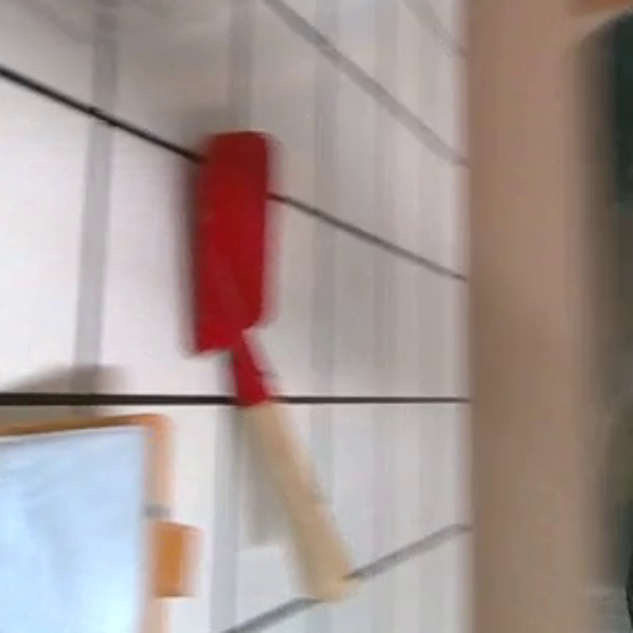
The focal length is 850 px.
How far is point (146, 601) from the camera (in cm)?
26.6
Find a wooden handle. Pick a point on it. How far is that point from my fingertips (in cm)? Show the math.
Where the fingertips would meet: at (225, 545), depth ~ 9.4 cm
Wooden handle: at (325, 558), depth ~ 35.8 cm
Forward = object depth - fingertip depth = 35.8 - 9.4 = 26.4 cm
Right of the fingertips ~ 4.6 cm
Down from the fingertips ~ 10.2 cm
Total distance = sqrt(forward**2 + right**2 + down**2) = sqrt(26.4**2 + 4.6**2 + 10.2**2) = 28.7 cm
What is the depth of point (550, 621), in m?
0.690
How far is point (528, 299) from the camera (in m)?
0.746
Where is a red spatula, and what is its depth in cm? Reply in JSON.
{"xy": [232, 168], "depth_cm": 35.5}
